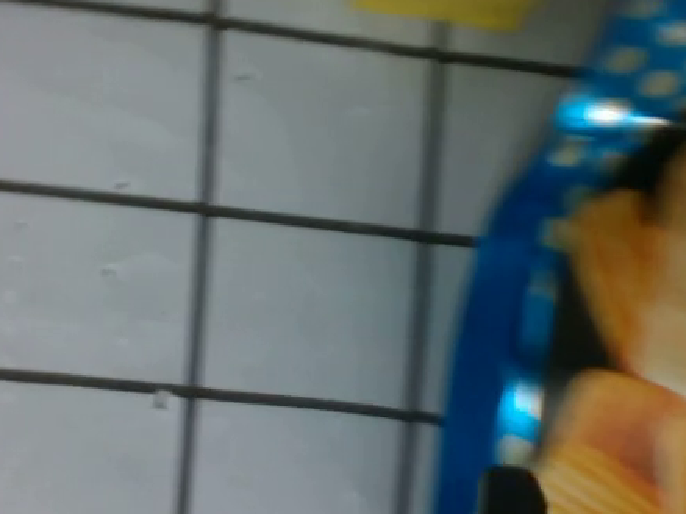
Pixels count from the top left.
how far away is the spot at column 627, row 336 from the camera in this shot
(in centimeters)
17.3 cm
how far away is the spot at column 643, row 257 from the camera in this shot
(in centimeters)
17.7 cm
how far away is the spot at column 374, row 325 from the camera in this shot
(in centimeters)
21.7 cm
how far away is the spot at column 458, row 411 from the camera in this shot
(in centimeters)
20.6 cm
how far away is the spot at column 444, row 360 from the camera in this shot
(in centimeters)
21.7 cm
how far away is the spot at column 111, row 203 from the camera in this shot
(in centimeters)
21.8 cm
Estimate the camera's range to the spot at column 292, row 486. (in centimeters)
21.6 cm
